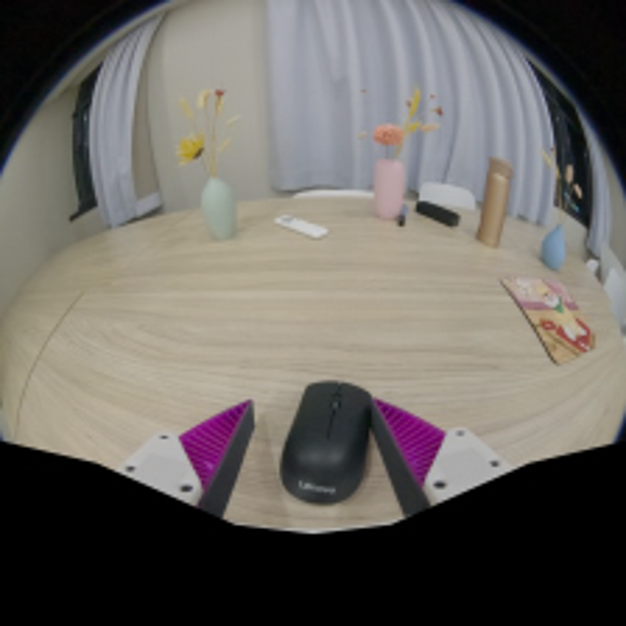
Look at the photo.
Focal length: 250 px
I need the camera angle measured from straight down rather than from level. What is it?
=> 49 degrees
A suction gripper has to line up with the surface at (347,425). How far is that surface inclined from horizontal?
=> 17 degrees
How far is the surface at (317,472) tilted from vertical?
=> 75 degrees
